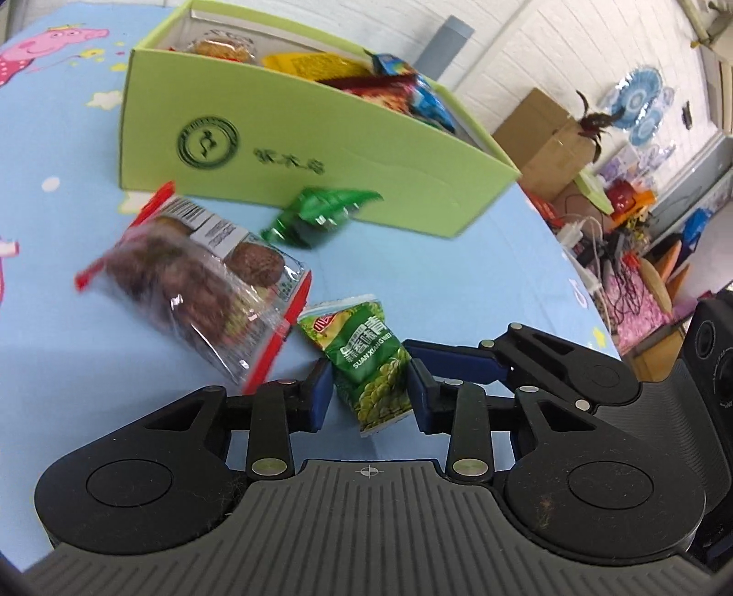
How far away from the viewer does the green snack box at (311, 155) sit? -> Somewhere near 0.190 m.
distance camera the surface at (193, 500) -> Close to 0.047 m.
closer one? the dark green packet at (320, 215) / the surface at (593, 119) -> Going with the dark green packet at (320, 215).
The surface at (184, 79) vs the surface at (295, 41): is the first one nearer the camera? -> Yep.
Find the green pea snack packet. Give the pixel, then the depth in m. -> (371, 361), 0.138 m
